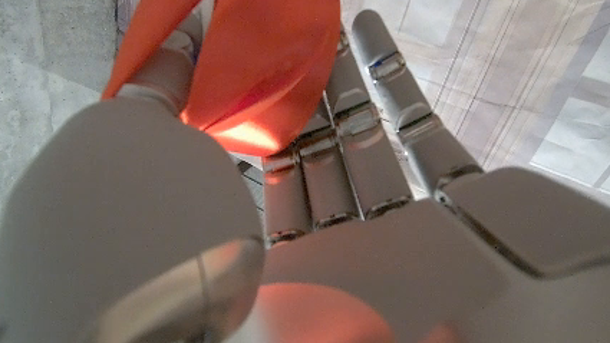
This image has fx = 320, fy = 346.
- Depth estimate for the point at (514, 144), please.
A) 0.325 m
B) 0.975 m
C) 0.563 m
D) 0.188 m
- C)
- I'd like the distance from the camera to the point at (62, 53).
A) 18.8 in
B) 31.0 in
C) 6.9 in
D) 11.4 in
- B)
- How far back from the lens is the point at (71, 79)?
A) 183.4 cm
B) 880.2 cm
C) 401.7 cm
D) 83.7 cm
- D)
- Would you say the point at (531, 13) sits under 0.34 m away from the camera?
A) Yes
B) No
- B)
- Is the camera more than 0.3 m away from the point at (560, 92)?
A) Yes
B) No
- A)
